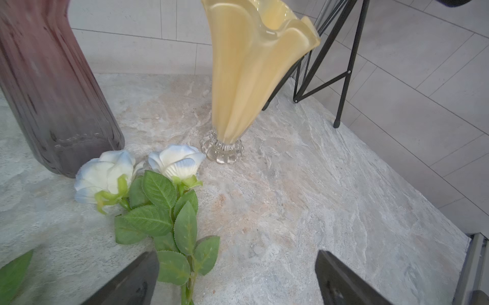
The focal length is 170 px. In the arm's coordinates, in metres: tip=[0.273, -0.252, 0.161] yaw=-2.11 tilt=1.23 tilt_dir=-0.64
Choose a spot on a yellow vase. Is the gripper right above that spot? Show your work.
Yellow vase: at (262, 38)
Going straight down, the gripper lands at: (202, 294)
Gap right in the picture ≈ 0.006 m
Gap up in the picture ≈ 0.165 m
Picture right, in the arm's axes = (cos(yaw), sin(yaw)) = (cos(-2.11), sin(-2.11)) = (-0.513, -0.858)
Picture up, in the arm's axes = (-sin(yaw), cos(yaw)) = (0.858, -0.513)
Move = gap right * picture right + gap up * picture up = 0.006 * (-0.513, -0.858) + 0.165 * (0.858, -0.513) = (0.138, -0.090) m
Goal = tip + move = (0.273, -0.252) + (0.138, -0.090) = (0.411, -0.342) m
Distance to move = sqrt(0.138^2 + (-0.090)^2) = 0.165 m
Lined up (within 0.02 m)? 0.165 >= 0.02, so no
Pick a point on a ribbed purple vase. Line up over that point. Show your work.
Ribbed purple vase: at (48, 83)
Going straight down, the gripper lands at: (202, 294)
Gap right in the picture ≈ -0.184 m
Gap up in the picture ≈ 0.135 m
Picture right, in the arm's axes = (cos(yaw), sin(yaw)) = (cos(-2.11), sin(-2.11)) = (-0.513, -0.858)
Picture up, in the arm's axes = (-sin(yaw), cos(yaw)) = (0.858, -0.513)
Move = gap right * picture right + gap up * picture up = -0.184 * (-0.513, -0.858) + 0.135 * (0.858, -0.513) = (0.210, 0.089) m
Goal = tip + move = (0.273, -0.252) + (0.210, 0.089) = (0.483, -0.163) m
Distance to move = sqrt(0.210^2 + 0.089^2) = 0.228 m
Lined up already (within 0.02 m)? 0.228 >= 0.02, so no
